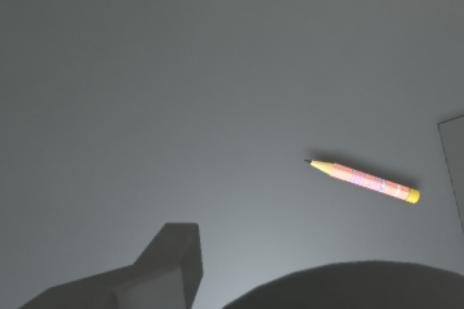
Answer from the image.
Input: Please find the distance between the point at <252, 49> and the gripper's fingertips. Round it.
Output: Roughly 20 centimetres
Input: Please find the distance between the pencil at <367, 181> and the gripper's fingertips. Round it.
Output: Roughly 20 centimetres
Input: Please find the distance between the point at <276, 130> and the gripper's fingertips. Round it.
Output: Roughly 20 centimetres
